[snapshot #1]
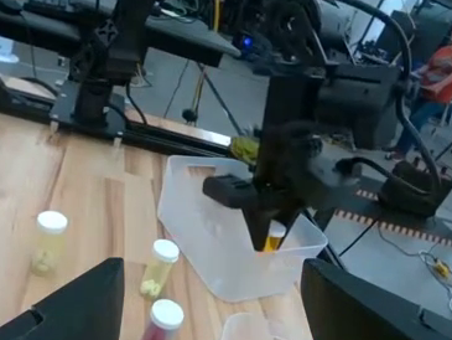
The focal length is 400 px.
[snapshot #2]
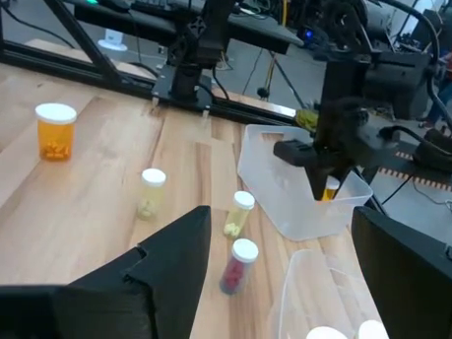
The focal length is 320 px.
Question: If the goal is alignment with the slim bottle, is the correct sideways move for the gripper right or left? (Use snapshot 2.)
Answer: left

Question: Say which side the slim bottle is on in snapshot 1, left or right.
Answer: left

